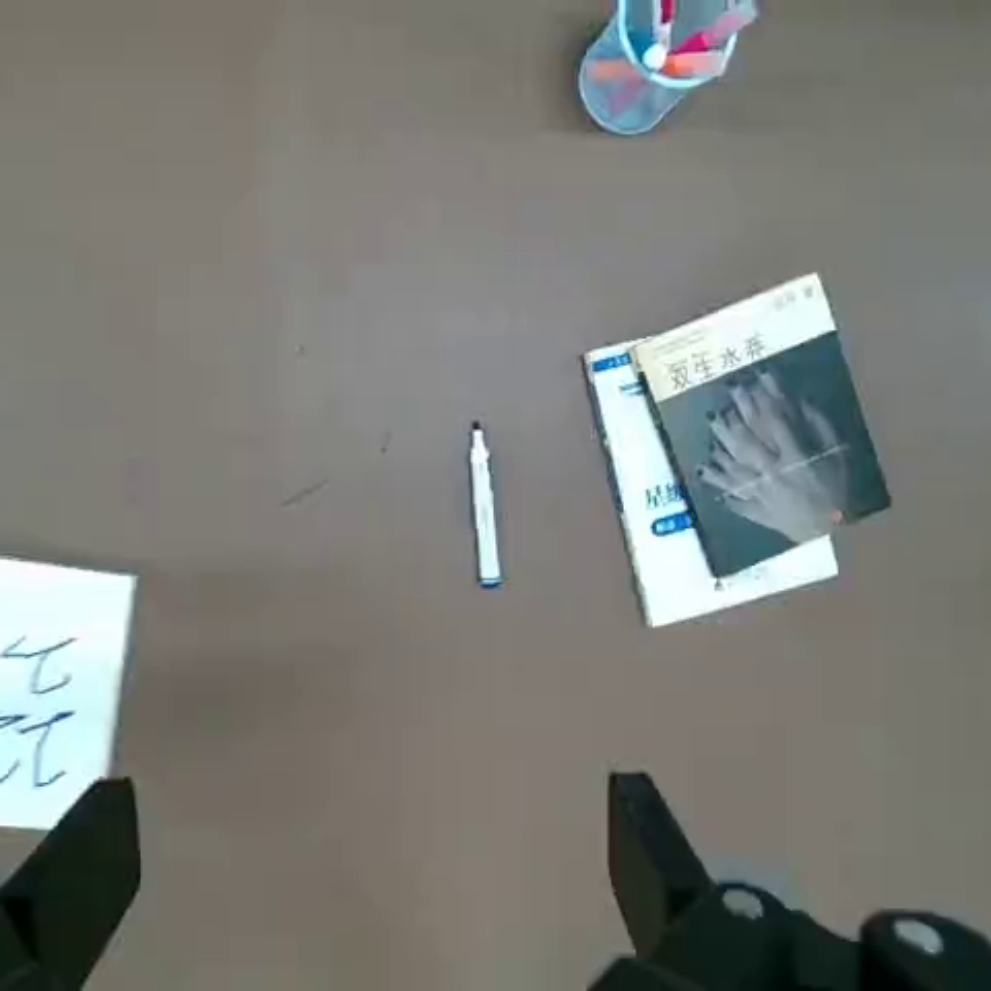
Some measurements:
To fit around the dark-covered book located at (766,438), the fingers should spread 16 cm.
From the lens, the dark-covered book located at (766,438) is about 66 cm away.
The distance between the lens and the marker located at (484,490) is 66 cm.
